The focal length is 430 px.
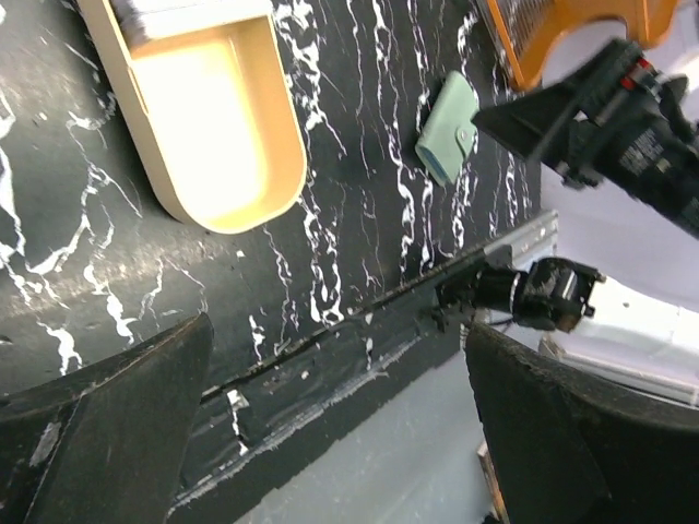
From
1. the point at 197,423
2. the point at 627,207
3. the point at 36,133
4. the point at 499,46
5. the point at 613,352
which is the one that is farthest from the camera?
the point at 613,352

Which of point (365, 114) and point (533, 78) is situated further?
point (533, 78)

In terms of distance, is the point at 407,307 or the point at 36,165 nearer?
the point at 36,165

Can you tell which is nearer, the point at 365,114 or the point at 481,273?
the point at 365,114

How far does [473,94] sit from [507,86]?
0.13m

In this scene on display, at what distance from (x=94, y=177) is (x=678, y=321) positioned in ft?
1.85

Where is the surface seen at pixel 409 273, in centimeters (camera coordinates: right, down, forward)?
(7.7, 0.9, 49.3)

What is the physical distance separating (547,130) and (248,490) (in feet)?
1.27

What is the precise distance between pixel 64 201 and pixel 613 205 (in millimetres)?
786

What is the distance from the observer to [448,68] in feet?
1.61

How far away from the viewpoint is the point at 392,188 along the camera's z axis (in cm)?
45.2

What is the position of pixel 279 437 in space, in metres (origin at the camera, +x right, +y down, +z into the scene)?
(-0.057, 0.156, 0.387)

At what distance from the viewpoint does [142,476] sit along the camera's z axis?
9.8 centimetres

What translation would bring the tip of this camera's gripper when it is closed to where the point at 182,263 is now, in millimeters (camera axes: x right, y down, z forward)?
(-110, -20, 152)

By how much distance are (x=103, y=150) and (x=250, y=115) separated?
0.340ft

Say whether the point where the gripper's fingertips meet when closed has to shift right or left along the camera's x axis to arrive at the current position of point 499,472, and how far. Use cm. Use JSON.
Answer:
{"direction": "right", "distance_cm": 4.4}

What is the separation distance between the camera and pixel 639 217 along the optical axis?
27.59 inches

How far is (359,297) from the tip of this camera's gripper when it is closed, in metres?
0.29

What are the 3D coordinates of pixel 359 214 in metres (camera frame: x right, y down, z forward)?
(0.018, -0.050, 0.422)

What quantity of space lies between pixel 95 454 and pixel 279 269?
0.931ft

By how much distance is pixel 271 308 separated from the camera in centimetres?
36.2

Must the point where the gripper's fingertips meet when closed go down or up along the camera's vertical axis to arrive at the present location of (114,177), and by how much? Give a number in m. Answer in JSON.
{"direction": "up", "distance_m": 0.073}

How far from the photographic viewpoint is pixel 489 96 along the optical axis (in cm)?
56.8

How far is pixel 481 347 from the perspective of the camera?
0.13m

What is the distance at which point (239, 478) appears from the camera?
36.2 centimetres

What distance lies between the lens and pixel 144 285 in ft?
0.93

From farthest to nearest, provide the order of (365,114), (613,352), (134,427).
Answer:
(613,352) → (365,114) → (134,427)
